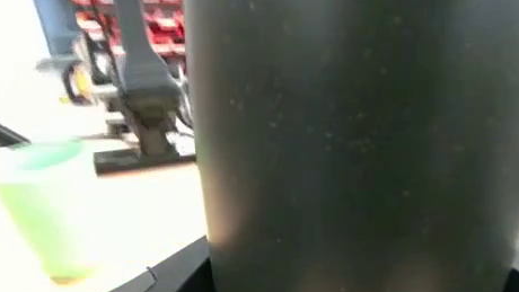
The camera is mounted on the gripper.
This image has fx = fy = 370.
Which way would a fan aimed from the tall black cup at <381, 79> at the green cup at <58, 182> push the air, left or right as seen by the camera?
Left

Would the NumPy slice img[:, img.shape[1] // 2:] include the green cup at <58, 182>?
No

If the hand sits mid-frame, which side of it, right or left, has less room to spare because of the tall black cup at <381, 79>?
Right

